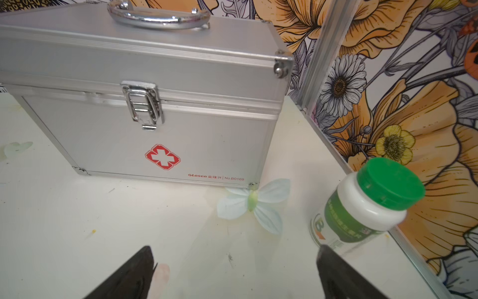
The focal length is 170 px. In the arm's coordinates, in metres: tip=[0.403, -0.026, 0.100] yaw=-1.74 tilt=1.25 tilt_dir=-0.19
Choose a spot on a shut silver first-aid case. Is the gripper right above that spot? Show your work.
Shut silver first-aid case: pixel (145, 103)
Going straight down, the gripper lands at: (228, 286)
Error right in the image ~ -0.085 m
Error up in the image ~ 0.107 m
Image right, in the arm's axes = (cos(yaw), sin(yaw)) = (cos(-1.74), sin(-1.74)) = (-0.168, -0.986)
Image up, in the arm's axes = (-sin(yaw), cos(yaw)) = (0.986, -0.168)
Move = error right * image right + error up * image up = -0.085 * (-0.168, -0.986) + 0.107 * (0.986, -0.168) = (0.120, 0.066) m
Target = tip + move = (0.403, -0.026) + (0.120, 0.066) = (0.523, 0.040) m
Distance to move = sqrt(0.120**2 + 0.066**2) = 0.137 m
Lined up (within 0.02 m)? 0.137 >= 0.02, so no
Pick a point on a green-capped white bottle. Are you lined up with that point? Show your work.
Green-capped white bottle: pixel (367, 207)
Going straight down, the gripper lands at: (228, 286)
Error right in the image ~ 0.109 m
Error up in the image ~ 0.038 m
Image right, in the arm's axes = (cos(yaw), sin(yaw)) = (cos(-1.74), sin(-1.74)) = (-0.168, -0.986)
Image up, in the arm's axes = (-sin(yaw), cos(yaw)) = (0.986, -0.168)
Move = error right * image right + error up * image up = 0.109 * (-0.168, -0.986) + 0.038 * (0.986, -0.168) = (0.019, -0.114) m
Target = tip + move = (0.403, -0.026) + (0.019, -0.114) = (0.422, -0.140) m
Distance to move = sqrt(0.019**2 + (-0.114)**2) = 0.116 m
Lined up (within 0.02 m)? 0.116 >= 0.02, so no
